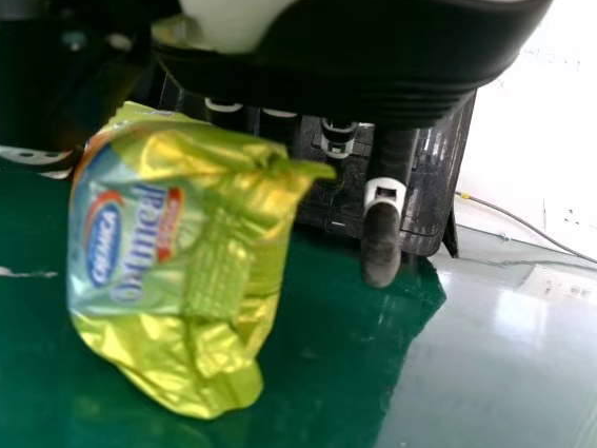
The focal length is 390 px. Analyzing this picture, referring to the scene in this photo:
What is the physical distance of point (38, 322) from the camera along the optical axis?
83mm

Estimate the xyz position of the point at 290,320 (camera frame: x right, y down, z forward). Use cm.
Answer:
(-0.3, 3.2, 12.7)

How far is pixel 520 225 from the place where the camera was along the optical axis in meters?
0.681

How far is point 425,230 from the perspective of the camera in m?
0.227

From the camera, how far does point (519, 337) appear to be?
6.01 inches

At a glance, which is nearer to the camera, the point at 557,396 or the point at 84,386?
the point at 84,386

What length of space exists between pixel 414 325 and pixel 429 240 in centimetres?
9.3

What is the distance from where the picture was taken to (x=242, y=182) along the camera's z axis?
6.8 centimetres

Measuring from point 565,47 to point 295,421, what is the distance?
2.840 ft

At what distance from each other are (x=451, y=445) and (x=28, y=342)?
0.326ft

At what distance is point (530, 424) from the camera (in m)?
0.086

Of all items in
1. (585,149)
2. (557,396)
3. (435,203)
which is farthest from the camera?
(585,149)

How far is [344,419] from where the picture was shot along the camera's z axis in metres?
0.081

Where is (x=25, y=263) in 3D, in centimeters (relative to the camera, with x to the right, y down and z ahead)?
(-9.2, 1.5, 11.1)

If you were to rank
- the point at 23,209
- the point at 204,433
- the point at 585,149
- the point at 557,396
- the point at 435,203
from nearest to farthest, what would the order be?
the point at 204,433
the point at 557,396
the point at 23,209
the point at 435,203
the point at 585,149

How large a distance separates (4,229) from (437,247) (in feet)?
0.753

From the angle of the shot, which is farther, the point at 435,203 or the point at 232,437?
the point at 435,203

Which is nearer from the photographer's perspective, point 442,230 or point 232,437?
point 232,437

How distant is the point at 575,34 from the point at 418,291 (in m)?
0.778

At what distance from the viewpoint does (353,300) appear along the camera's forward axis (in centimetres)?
16.2

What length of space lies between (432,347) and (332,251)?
0.370ft

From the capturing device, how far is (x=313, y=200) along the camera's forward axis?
0.792ft

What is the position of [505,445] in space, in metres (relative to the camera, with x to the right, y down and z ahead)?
(0.050, 0.055, 0.076)
